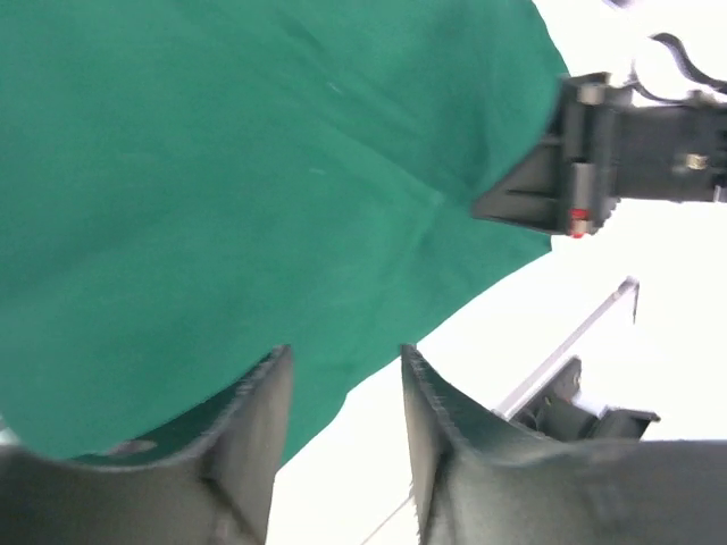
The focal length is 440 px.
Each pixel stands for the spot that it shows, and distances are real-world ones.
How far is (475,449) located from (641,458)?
0.04 meters

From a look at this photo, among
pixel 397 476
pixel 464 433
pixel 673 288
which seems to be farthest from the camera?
pixel 673 288

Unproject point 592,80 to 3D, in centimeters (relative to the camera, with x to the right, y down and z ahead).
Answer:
(13.0, -11.5, 25.7)

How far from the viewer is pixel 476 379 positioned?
1.552 feet

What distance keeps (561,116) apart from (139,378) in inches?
11.49

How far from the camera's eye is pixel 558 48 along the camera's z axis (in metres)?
0.41

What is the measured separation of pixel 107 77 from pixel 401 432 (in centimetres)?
34.8

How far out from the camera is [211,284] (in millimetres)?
250

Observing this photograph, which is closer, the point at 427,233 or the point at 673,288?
the point at 427,233

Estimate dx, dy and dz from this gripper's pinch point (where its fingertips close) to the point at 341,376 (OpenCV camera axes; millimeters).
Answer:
(-14, 51, 187)

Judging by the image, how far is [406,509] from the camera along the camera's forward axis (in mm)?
450

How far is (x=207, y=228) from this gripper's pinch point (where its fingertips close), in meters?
0.13

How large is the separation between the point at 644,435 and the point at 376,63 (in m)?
0.47

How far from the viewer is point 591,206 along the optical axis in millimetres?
269

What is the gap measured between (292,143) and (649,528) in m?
0.26

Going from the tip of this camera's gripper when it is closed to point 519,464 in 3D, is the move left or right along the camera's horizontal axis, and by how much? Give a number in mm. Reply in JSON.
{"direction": "right", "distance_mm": 22}

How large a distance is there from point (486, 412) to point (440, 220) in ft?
0.93

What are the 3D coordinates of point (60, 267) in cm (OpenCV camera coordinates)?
(-14.2, -0.4, 20.1)

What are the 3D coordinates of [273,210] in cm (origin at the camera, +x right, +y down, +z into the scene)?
(-5.8, -3.9, 26.3)

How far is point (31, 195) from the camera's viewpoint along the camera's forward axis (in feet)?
0.61

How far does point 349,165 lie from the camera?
28.9cm

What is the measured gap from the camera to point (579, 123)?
265 millimetres

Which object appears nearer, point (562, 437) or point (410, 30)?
point (410, 30)

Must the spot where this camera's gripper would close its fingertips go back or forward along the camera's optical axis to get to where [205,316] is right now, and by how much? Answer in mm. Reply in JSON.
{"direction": "forward", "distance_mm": 104}

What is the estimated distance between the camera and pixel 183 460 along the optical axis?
0.197 ft

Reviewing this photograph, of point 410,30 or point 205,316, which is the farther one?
point 410,30

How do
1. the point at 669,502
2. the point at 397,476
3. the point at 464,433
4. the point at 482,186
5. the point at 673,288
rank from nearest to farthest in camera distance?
1. the point at 669,502
2. the point at 464,433
3. the point at 482,186
4. the point at 397,476
5. the point at 673,288
